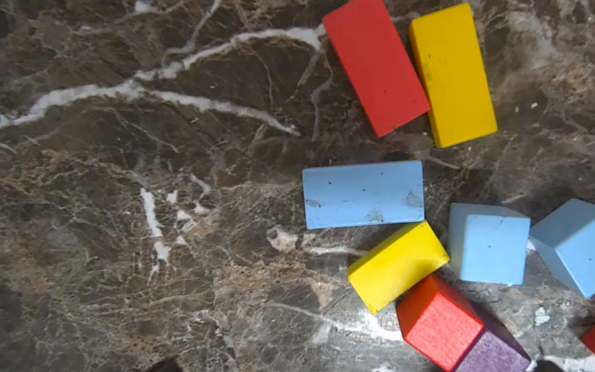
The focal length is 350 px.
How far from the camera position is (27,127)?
21.6cm

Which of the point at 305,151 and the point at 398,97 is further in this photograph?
the point at 305,151

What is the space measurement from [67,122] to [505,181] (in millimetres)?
238

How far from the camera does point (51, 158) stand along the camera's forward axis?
21.5 centimetres

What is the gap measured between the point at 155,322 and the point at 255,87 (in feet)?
0.453

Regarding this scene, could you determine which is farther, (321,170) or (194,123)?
(194,123)

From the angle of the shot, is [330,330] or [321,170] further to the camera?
[330,330]

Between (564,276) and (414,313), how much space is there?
0.076 m

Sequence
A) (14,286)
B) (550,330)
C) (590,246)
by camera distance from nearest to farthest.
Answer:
(590,246), (550,330), (14,286)

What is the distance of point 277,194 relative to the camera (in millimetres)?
195

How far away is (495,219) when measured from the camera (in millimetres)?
147

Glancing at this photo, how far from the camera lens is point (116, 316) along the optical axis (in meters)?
0.221

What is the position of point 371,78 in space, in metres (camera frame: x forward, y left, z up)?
(0.164, -0.036, 0.049)

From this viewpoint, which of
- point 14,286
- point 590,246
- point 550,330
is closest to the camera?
point 590,246

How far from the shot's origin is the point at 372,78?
16.4 centimetres

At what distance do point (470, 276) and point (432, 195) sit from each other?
1.77 inches

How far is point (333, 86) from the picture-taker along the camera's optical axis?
0.182 meters

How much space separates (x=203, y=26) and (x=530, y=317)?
230 mm

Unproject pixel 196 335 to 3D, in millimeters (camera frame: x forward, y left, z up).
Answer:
(214, 56, -80)

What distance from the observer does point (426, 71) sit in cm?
15.9

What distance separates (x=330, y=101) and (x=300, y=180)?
0.043 metres

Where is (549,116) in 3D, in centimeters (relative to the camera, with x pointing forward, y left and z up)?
(16.3, -13.2, 3.4)

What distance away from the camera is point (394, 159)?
181 mm
